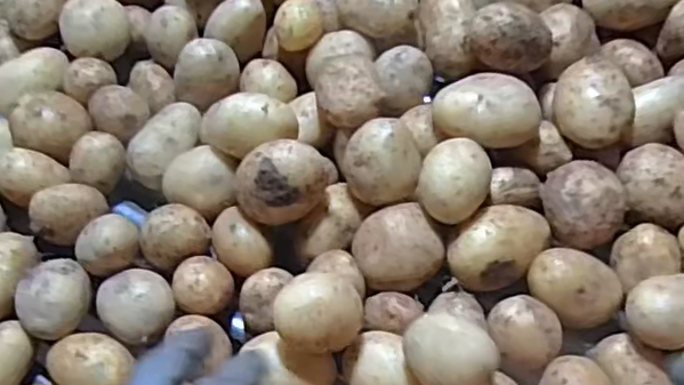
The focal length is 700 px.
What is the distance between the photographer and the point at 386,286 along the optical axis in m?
0.417

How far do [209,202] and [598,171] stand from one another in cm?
24.2

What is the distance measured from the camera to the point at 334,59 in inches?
18.47

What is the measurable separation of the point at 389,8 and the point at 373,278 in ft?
0.595

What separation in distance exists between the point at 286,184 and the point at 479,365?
5.74 inches

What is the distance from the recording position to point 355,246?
0.428m

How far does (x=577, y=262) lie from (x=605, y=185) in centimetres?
5.1

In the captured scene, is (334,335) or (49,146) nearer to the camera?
(334,335)

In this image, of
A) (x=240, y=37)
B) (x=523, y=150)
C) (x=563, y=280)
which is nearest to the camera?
(x=563, y=280)

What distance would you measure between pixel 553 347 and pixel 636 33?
240 mm

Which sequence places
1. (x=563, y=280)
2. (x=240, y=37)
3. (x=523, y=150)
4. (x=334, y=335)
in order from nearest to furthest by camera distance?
1. (x=334, y=335)
2. (x=563, y=280)
3. (x=523, y=150)
4. (x=240, y=37)

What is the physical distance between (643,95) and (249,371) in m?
0.309

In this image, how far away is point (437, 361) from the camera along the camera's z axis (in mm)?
352

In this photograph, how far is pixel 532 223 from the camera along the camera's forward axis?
1.404ft

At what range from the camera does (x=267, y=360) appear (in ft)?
1.233

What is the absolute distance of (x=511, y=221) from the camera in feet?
1.373

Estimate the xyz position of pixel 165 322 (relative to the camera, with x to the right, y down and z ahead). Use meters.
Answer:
(-0.106, 0.078, 0.410)

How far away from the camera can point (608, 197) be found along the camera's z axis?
421 millimetres

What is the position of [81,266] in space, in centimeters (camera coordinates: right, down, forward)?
(-16.2, 4.6, 42.6)

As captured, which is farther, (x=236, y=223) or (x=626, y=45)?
(x=626, y=45)

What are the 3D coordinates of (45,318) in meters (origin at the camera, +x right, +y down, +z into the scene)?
(-0.174, 0.074, 0.398)

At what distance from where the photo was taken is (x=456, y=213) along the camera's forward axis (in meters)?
0.405

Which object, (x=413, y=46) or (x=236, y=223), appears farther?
(x=413, y=46)
